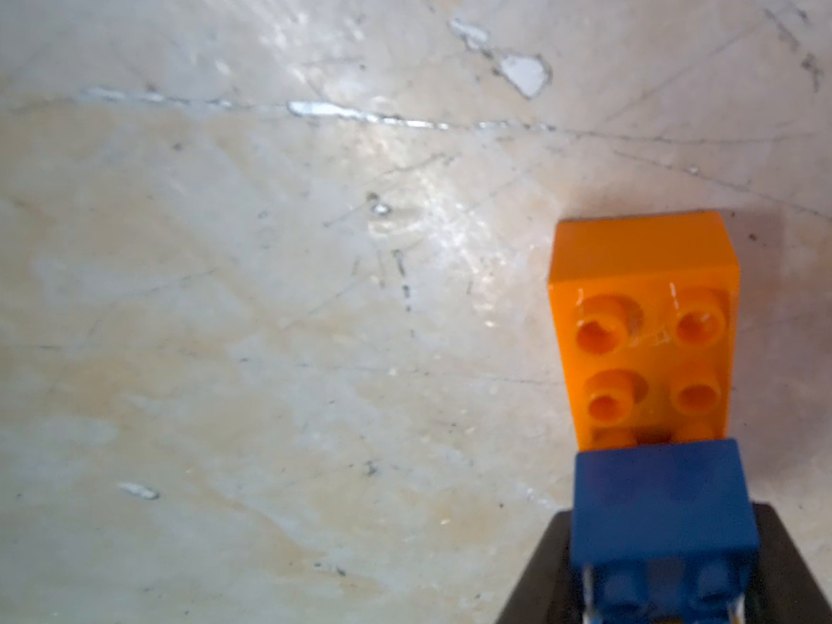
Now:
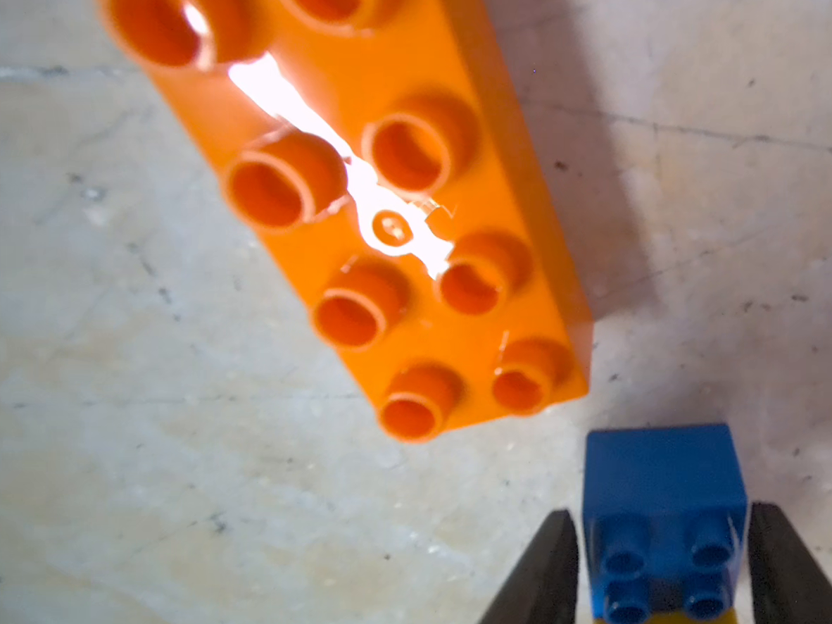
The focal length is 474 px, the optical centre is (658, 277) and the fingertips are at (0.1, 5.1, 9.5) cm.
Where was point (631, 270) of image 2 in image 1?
[775, 314]
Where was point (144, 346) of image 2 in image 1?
[370, 327]
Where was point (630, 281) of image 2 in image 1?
[771, 321]
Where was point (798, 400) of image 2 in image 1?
out of view
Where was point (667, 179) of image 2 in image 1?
[825, 255]
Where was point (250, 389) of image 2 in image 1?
[444, 368]
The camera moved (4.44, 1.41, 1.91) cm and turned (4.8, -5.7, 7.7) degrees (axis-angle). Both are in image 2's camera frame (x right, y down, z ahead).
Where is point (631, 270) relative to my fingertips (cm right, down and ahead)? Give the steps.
In image 1: (775, 314)
Lens distortion: small
Corrected for the turn = (775, 314) rotated by (-4.8, 5.7, -7.7) degrees = (834, 336)
Parallax in x = 834 − 631 = 203 px
Pixels from centre = 834 − 658 = 176 px
Depth = (focal length × move right − pixels from centre × move ahead) ÷ parallax = (474 × 4.44 − 176 × 1.91) ÷ 203 = (2104.56 − 336.16) ÷ 203 = 1768.4 ÷ 203 = 8.7 cm
Right of the camera = (x − centre x) × depth ÷ focal length = (631 − 658) × 8.7 ÷ 474 = -0.5 cm
Down from the camera = (y − centre y) × depth ÷ focal length = (270 − 277) × 8.7 ÷ 474 = -0.1 cm
From the fingertips = (right, down, depth) − fingertips = (-0.5, -0.1, 8.7) − (0.1, 5.1, 9.5) = (-0.6, -5.2, -0.8) cm
Between the fingers? no
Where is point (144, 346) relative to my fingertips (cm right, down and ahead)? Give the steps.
In image 1: (370, 327)
Lens distortion: small
Corrected for the turn = (370, 327) rotated by (-4.8, 5.7, -7.7) degrees = (439, 398)
Parallax in x = 439 − 144 = 295 px
Pixels from centre = 439 − 658 = -219 px
Depth = (focal length × move right − pixels from centre × move ahead) ÷ parallax = (474 × 4.44 − (-219) × 1.91) ÷ 295 = (2104.56 − (-418.29)) ÷ 295 = 2522.85 ÷ 295 = 8.6 cm
Right of the camera = (x − centre x) × depth ÷ focal length = (144 − 658) × 8.6 ÷ 474 = -9.3 cm
Down from the camera = (y − centre y) × depth ÷ focal length = (346 − 277) × 8.6 ÷ 474 = 1.3 cm
From the fingertips = (right, down, depth) − fingertips = (-9.3, 1.3, 8.6) − (0.1, 5.1, 9.5) = (-9.4, -3.8, -0.9) cm
Between the fingers? no
